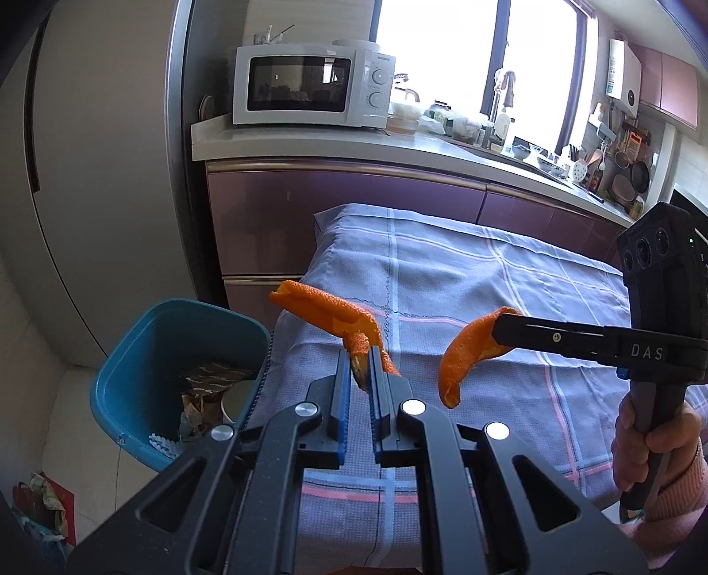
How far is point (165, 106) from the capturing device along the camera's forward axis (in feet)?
1.06

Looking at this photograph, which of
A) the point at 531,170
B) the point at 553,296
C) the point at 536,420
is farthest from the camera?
the point at 531,170

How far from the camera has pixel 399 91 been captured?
882 millimetres

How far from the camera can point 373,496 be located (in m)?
0.13

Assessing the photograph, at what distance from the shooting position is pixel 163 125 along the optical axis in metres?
0.34

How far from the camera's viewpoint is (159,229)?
47.5 centimetres

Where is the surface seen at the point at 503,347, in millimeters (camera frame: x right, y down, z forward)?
(89, 37, 147)

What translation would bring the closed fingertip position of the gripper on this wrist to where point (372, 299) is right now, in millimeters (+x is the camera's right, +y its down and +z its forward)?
(15, -23, 134)

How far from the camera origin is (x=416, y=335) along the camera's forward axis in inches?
9.33

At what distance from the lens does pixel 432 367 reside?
0.21m

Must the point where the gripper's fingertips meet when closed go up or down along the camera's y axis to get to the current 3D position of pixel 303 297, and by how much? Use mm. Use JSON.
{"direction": "up", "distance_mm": 29}

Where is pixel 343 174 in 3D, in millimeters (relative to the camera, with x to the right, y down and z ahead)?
(-31, -255, 584)

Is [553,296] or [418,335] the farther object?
[553,296]

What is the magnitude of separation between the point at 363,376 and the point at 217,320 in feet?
0.84

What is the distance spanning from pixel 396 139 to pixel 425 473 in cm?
77.2

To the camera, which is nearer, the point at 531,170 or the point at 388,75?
the point at 388,75

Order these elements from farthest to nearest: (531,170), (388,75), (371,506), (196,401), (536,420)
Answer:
(531,170), (388,75), (196,401), (536,420), (371,506)

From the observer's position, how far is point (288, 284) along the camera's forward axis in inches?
5.90

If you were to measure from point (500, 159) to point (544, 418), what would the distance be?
3.930 feet

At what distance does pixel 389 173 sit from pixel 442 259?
34.6 centimetres

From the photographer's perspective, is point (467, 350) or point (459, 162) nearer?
point (467, 350)

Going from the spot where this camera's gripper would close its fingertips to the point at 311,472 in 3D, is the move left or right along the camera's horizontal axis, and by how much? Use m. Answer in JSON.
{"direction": "left", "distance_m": 0.028}

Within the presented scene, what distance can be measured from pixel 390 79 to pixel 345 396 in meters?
0.83

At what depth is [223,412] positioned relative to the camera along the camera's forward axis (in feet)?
0.83

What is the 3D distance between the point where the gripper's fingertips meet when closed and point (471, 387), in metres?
0.13

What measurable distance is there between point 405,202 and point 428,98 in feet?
2.60

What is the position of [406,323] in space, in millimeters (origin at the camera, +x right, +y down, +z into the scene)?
(46, 35, 250)
